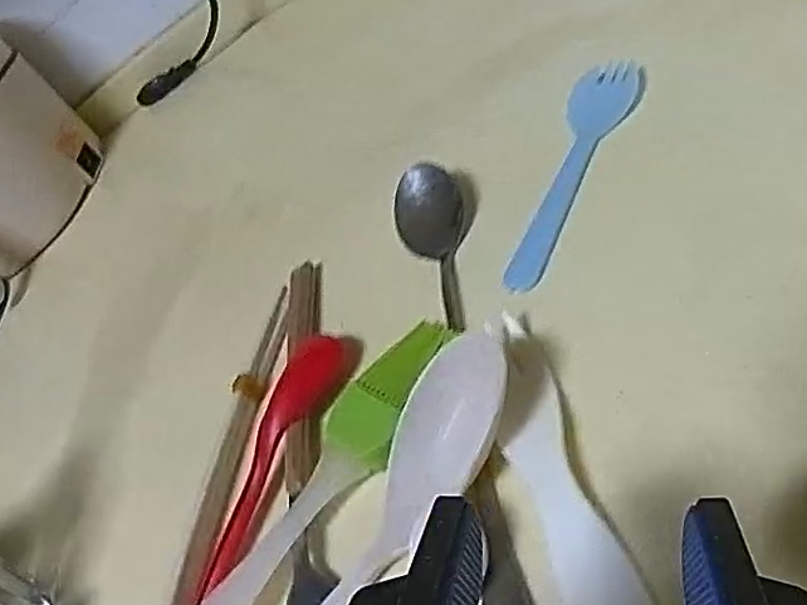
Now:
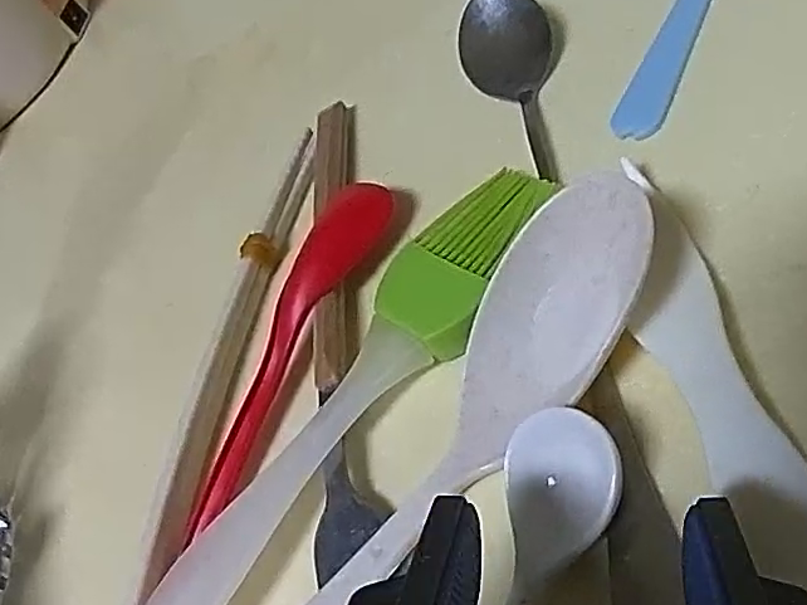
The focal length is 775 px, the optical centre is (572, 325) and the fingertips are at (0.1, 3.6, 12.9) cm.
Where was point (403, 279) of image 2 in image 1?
[346, 410]
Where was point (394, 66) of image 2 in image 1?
[351, 224]
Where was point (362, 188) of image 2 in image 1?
[323, 336]
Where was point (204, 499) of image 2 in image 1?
[206, 580]
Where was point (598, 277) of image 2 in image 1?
[478, 406]
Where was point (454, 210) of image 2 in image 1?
[386, 355]
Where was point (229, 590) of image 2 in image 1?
out of view
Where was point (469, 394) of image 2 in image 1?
[391, 496]
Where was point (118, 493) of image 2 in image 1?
[140, 583]
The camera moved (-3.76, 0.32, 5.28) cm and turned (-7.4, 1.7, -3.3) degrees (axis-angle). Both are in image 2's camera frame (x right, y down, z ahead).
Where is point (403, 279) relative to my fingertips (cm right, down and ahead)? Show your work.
In image 1: (346, 410)
Lens distortion: too large to triangulate
Depth ≈ 18.5 cm
Right of the camera = (x − centre x) × depth / focal length = (403 − 572) × 18.5 / 775 = -4.0 cm
Down from the camera = (y − centre y) × depth / focal length = (279 − 325) × 18.5 / 775 = -1.1 cm
From the fingertips = (right, down, depth) − fingertips = (-4.0, -1.1, 18.5) − (0.1, 3.6, 12.9) = (-4.1, -4.7, 5.6) cm
Is that point where the fingertips would close? no
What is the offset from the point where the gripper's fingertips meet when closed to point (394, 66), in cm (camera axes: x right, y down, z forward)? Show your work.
In image 1: (351, 224)
Lens distortion: large, but it has little effect on this depth
Without the rotation = (351, 224) rotated by (7.4, -1.7, 3.3) degrees = (329, 105)
Disparity in x = 329 − 394 = -65 px
Pixels from centre = 329 − 572 = -243 px
Depth = (focal length × move right − pixels from centre × move ahead) / disparity = (775 × (-3.76) − (-243) × 5.28) / (-65) = (-2914 − (-1283.04)) / (-65) = -1630.96 / (-65) = 25.1 cm
Right of the camera ≈ -6.1 cm
Down from the camera ≈ -8.9 cm
From the fingertips = (right, down, depth) − fingertips = (-6.1, -8.9, 25.1) − (0.1, 3.6, 12.9) = (-6.2, -12.5, 12.2) cm
Is that point where the fingertips would close? no
